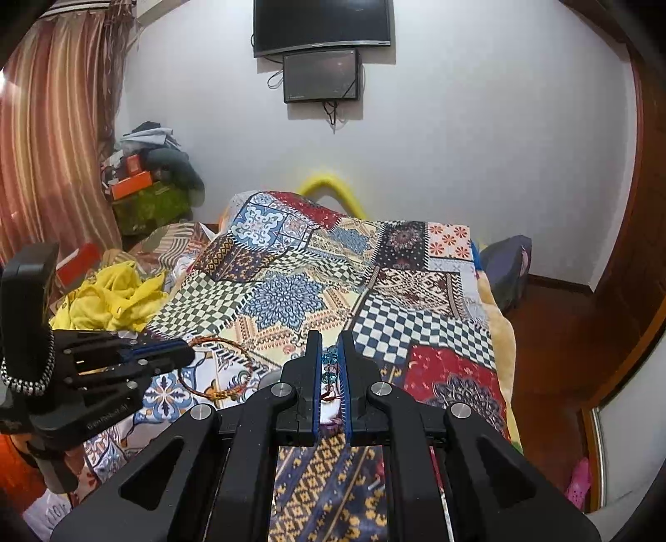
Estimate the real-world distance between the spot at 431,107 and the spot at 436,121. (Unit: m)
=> 0.078m
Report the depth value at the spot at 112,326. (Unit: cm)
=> 48.9cm
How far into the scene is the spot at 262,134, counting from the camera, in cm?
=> 129.9cm
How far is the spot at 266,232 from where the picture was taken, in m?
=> 0.651m
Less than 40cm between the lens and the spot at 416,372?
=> Yep
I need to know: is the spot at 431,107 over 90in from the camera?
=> Nope
